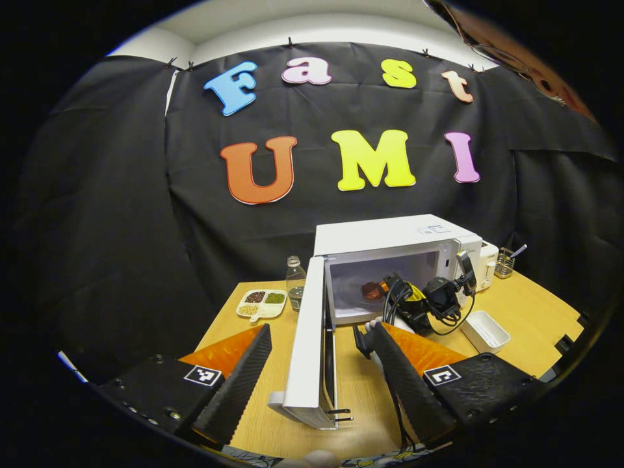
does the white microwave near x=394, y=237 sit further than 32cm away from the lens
Yes
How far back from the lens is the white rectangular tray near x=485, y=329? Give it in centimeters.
Roughly 32.0cm
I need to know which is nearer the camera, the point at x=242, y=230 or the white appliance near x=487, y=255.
The white appliance near x=487, y=255
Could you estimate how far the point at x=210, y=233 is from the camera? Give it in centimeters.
Roughly 76.3cm
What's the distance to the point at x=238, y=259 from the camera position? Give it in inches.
Roughly 31.3in
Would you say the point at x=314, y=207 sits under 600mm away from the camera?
No
